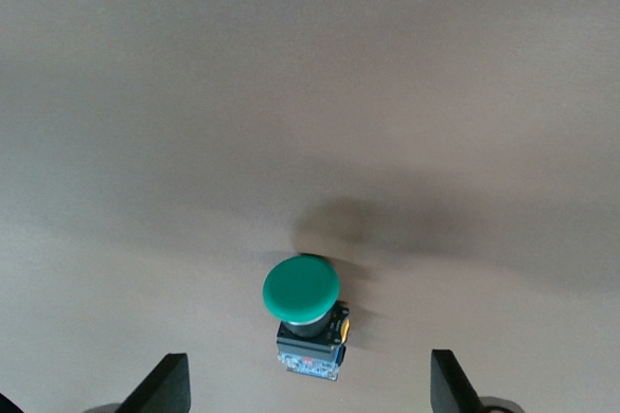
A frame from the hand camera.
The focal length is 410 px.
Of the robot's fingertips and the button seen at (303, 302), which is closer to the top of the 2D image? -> The button seen at (303, 302) is nearer the top of the 2D image than the robot's fingertips.
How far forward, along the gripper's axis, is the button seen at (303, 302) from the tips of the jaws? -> 3.6 cm more.
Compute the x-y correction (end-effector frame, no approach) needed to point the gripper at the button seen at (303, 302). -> Approximately 0.7 cm to the left and 1.2 cm up.
